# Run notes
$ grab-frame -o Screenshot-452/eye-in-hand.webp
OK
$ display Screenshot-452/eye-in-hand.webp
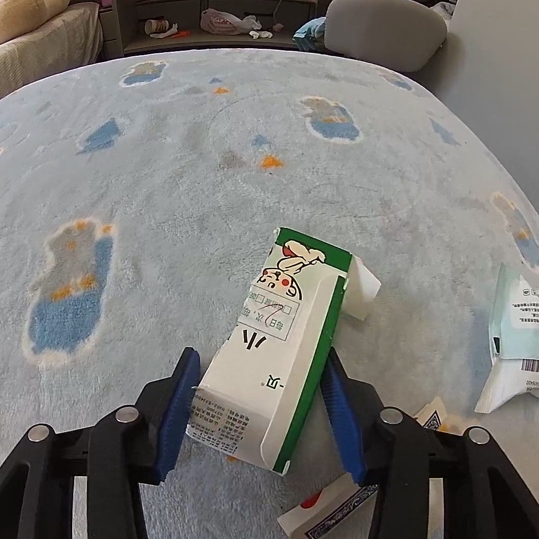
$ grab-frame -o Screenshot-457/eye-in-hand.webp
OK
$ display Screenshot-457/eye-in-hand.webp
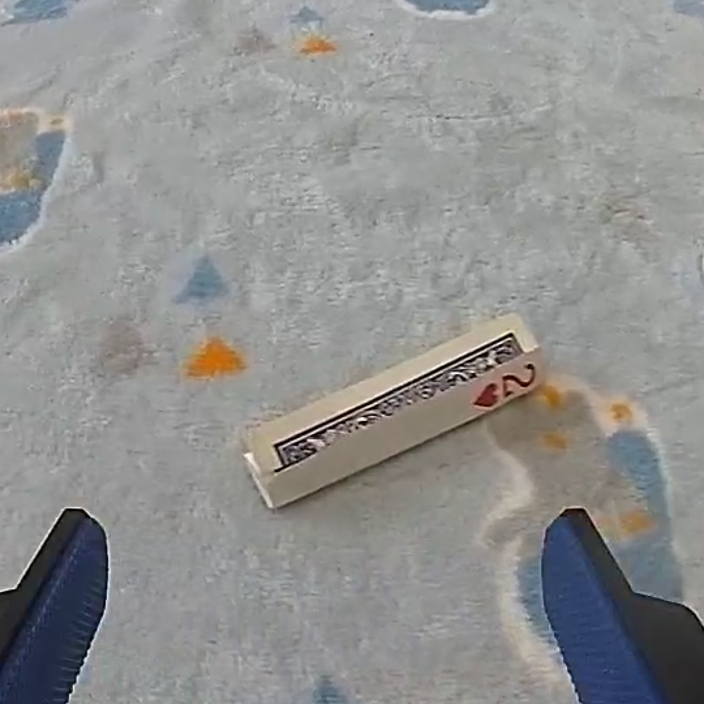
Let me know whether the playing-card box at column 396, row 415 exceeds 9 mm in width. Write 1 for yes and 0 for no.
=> 1
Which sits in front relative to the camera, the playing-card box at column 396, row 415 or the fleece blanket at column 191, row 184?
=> The playing-card box.
